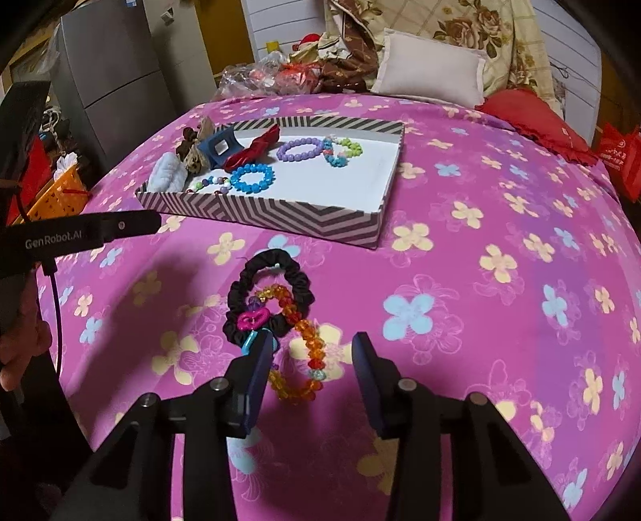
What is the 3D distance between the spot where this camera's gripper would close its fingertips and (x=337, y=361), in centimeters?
2.7

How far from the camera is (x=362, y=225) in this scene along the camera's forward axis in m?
0.176

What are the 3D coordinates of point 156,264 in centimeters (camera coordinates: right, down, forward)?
(-16.1, -1.0, 22.4)

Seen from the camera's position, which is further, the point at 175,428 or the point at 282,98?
the point at 282,98

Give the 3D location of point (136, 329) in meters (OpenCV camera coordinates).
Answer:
(-0.154, 0.050, 0.176)

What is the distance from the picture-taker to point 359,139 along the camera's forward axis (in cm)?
32.6

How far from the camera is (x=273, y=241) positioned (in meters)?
0.215

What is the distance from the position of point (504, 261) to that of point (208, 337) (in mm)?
251

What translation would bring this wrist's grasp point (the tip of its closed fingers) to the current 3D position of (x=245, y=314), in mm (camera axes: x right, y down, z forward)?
(-44, -9, 31)

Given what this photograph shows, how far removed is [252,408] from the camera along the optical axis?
0.069m

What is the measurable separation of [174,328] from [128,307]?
74 mm

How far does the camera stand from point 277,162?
31.0cm

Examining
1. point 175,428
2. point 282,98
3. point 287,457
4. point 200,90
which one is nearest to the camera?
point 175,428

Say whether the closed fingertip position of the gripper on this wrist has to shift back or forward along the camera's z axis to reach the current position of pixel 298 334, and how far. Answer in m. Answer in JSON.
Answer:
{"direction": "forward", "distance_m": 0.028}

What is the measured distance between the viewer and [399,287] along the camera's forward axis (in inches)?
6.61

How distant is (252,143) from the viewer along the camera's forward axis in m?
0.314

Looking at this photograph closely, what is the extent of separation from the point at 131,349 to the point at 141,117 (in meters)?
1.459

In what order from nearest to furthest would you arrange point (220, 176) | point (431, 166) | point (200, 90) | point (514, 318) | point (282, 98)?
1. point (514, 318)
2. point (431, 166)
3. point (220, 176)
4. point (282, 98)
5. point (200, 90)

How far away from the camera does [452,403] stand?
0.065 m

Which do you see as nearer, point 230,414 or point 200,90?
point 230,414

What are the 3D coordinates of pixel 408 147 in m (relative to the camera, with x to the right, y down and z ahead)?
(0.146, -0.186, 0.304)

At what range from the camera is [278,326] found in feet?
0.505

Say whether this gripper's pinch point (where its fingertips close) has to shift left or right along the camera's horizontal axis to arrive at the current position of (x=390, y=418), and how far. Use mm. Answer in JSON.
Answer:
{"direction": "right", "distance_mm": 23}

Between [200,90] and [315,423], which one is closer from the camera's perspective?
[315,423]

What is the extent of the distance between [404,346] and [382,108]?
0.504m

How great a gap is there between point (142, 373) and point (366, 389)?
0.172 meters

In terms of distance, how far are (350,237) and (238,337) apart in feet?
0.368
